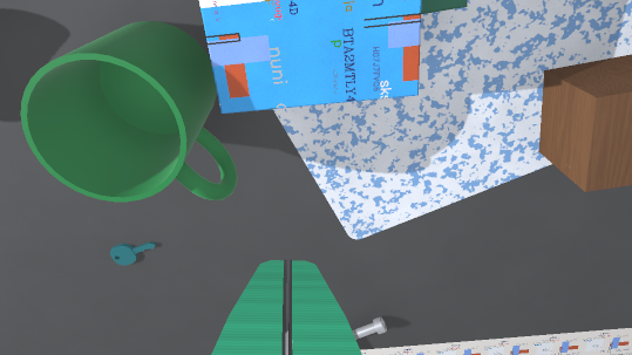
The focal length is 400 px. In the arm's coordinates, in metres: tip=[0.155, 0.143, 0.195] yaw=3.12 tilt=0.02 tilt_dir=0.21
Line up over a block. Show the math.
Block: at (604, 122)
Going straight down, the gripper lands at: (293, 100)
Error right in the image ≈ 0.167 m
Error up in the image ≈ -0.015 m
Image right, in the arm's axes = (cos(yaw), sin(yaw)) = (cos(3.12), sin(3.12)) = (-1.000, 0.022)
Image up, in the arm's axes = (-sin(yaw), cos(yaw)) = (-0.022, -1.000)
Move = error right × image right + error up × image up = 0.167 × (-1.000, 0.022) + (-0.015) × (-0.022, -1.000) = (-0.167, 0.019) m
Target = tip + move = (0.155, 0.143) + (-0.167, 0.019) = (-0.012, 0.162) m
Distance to move = √((-0.167)² + 0.019²) = 0.168 m
Lined up before moving (within 0.02 m)? 0.168 ≥ 0.02, so no
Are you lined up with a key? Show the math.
Key: at (128, 252)
Going straight down, the gripper lands at: (293, 100)
Error right in the image ≈ -0.134 m
Error up in the image ≈ -0.157 m
Image right, in the arm's axes = (cos(yaw), sin(yaw)) = (cos(3.12), sin(3.12)) = (-1.000, 0.022)
Image up, in the arm's axes = (-sin(yaw), cos(yaw)) = (-0.022, -1.000)
Move = error right × image right + error up × image up = -0.134 × (-1.000, 0.022) + (-0.157) × (-0.022, -1.000) = (0.137, 0.154) m
Target = tip + move = (0.155, 0.143) + (0.137, 0.154) = (0.292, 0.297) m
Distance to move = √(0.137² + 0.154²) = 0.206 m
Lined up (within 0.02 m)? 0.206 ≥ 0.02, so no
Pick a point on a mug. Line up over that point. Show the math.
Mug: at (124, 116)
Going straight down, the gripper lands at: (293, 100)
Error right in the image ≈ -0.115 m
Error up in the image ≈ -0.035 m
Image right, in the arm's axes = (cos(yaw), sin(yaw)) = (cos(3.12), sin(3.12)) = (-1.000, 0.022)
Image up, in the arm's axes = (-sin(yaw), cos(yaw)) = (-0.022, -1.000)
Move = error right × image right + error up × image up = -0.115 × (-1.000, 0.022) + (-0.035) × (-0.022, -1.000) = (0.116, 0.032) m
Target = tip + move = (0.155, 0.143) + (0.116, 0.032) = (0.271, 0.175) m
Distance to move = √(0.116² + 0.032²) = 0.120 m
Lined up before moving (within 0.02 m)? 0.120 ≥ 0.02, so no
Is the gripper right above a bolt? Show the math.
Bolt: at (371, 328)
Going straight down, the gripper lands at: (293, 100)
Error right in the image ≈ 0.069 m
Error up in the image ≈ -0.232 m
Image right, in the arm's axes = (cos(yaw), sin(yaw)) = (cos(3.12), sin(3.12)) = (-1.000, 0.022)
Image up, in the arm's axes = (-sin(yaw), cos(yaw)) = (-0.022, -1.000)
Move = error right × image right + error up × image up = 0.069 × (-1.000, 0.022) + (-0.232) × (-0.022, -1.000) = (-0.064, 0.234) m
Target = tip + move = (0.155, 0.143) + (-0.064, 0.234) = (0.091, 0.377) m
Distance to move = √((-0.064)² + 0.234²) = 0.243 m
Lined up (within 0.02 m)? 0.243 ≥ 0.02, so no
